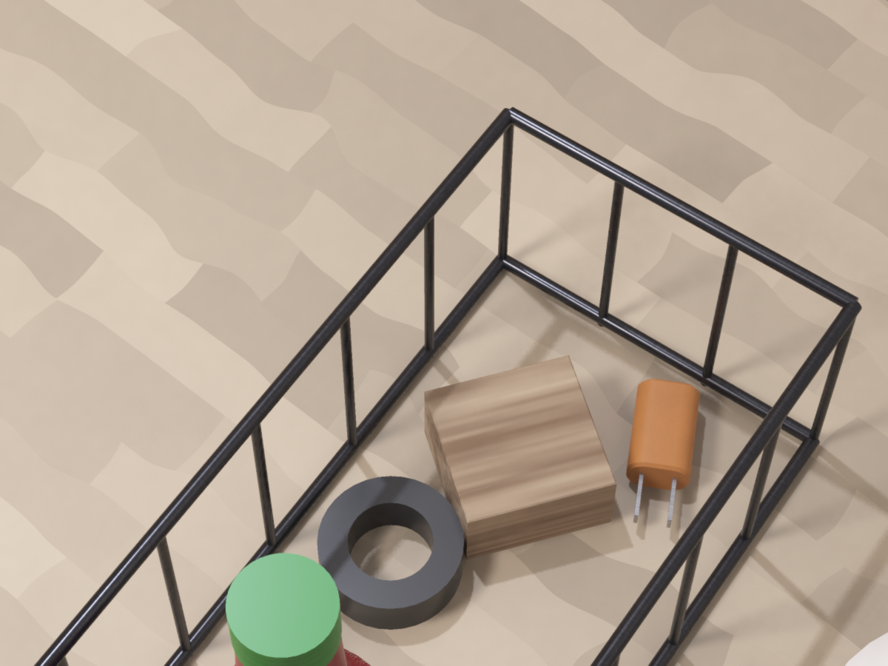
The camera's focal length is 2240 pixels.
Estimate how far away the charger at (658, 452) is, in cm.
85.3
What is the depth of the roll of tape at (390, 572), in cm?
84.9
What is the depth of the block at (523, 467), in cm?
84.7
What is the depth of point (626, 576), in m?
0.847
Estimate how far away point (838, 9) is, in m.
0.989
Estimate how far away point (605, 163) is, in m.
0.815
